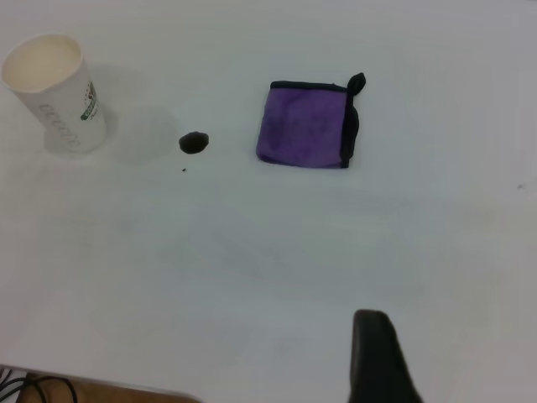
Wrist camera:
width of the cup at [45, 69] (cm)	7.2
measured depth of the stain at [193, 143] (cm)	60.9
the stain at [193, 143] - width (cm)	3.5
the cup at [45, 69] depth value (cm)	55.8
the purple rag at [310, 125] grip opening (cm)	11.3
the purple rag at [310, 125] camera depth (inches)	23.6
